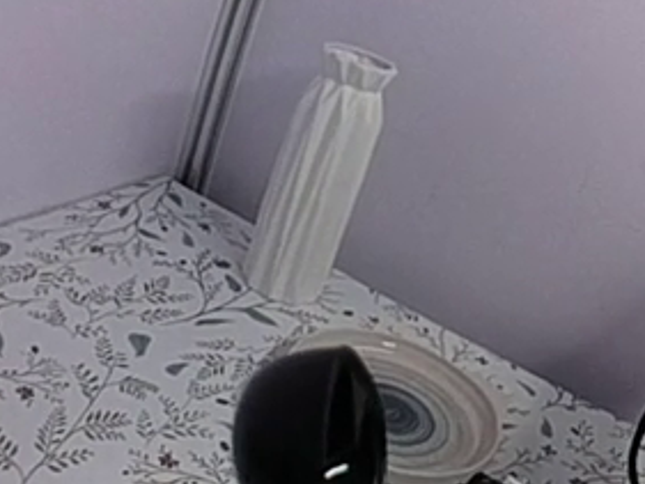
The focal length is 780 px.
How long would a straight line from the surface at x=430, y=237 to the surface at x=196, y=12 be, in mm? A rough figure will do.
About 354 mm, straight-line.
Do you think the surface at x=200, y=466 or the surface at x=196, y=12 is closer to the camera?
The surface at x=200, y=466 is in front.
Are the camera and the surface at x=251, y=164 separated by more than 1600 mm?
no
